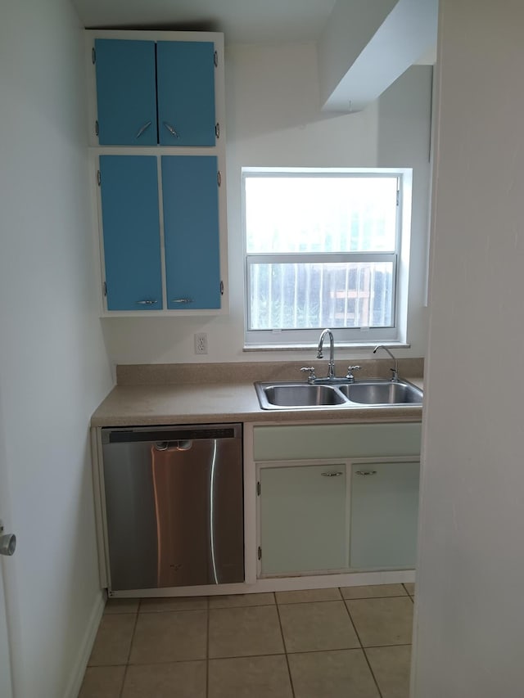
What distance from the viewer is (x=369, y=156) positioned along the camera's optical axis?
2727mm

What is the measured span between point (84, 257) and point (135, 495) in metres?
1.06

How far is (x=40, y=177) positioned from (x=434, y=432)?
1403 mm

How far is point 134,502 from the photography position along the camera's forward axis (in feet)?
7.47

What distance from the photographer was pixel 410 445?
2354 millimetres

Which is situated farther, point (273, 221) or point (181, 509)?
point (273, 221)

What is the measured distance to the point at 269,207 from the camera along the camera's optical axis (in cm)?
284

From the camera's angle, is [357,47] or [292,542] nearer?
[357,47]

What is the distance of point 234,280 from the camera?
9.13 ft

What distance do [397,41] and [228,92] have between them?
3.38ft

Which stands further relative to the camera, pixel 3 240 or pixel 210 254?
pixel 210 254

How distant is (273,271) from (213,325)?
1.51 ft

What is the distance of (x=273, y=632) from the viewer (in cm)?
218

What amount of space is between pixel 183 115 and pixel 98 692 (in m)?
2.36

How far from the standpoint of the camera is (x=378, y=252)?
292 cm

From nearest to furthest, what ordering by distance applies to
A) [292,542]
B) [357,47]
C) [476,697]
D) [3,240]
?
[476,697] < [3,240] < [357,47] < [292,542]

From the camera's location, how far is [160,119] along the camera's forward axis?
2309mm

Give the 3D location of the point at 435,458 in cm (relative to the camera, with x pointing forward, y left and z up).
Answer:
(122, -41, -26)

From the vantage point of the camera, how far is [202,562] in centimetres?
236

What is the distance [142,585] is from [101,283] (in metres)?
1.40

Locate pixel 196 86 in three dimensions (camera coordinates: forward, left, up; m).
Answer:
(2.31, 0.30, 1.18)

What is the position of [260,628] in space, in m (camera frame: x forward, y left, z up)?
(2.21, 0.01, -1.20)

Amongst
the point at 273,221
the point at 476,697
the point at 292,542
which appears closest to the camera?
the point at 476,697
